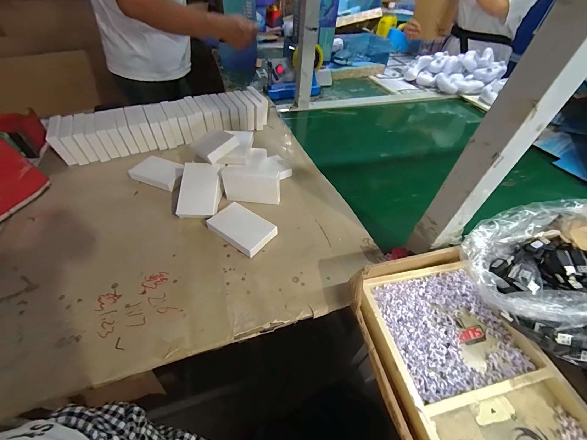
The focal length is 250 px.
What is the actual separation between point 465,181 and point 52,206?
0.740m

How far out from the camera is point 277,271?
422 mm

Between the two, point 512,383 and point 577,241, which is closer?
point 512,383

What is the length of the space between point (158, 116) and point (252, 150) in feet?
0.836

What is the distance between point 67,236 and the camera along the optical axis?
18.43 inches

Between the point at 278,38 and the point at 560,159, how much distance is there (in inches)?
58.83

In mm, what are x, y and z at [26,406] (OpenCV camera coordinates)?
(-305, 213, 291)

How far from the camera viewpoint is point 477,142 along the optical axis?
0.973 ft

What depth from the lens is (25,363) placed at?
0.331m

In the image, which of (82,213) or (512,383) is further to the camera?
(82,213)

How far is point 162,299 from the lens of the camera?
38.2 cm

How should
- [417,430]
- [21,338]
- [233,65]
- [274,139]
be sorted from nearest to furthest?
[417,430], [21,338], [274,139], [233,65]

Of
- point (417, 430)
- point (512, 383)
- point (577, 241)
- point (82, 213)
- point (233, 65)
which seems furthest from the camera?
point (233, 65)

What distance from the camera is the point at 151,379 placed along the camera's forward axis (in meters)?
0.708

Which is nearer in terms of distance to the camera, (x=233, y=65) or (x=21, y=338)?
(x=21, y=338)

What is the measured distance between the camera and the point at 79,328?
349 millimetres

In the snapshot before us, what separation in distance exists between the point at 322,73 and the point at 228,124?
49.7cm

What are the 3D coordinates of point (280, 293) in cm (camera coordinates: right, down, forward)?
(-2.0, 11.4, 39.5)

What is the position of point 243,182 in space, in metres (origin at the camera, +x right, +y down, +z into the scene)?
(-0.098, -0.073, 0.502)

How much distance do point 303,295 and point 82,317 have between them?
12.51 inches

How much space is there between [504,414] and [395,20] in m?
1.765

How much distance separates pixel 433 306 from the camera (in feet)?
1.226

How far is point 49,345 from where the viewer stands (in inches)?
13.36
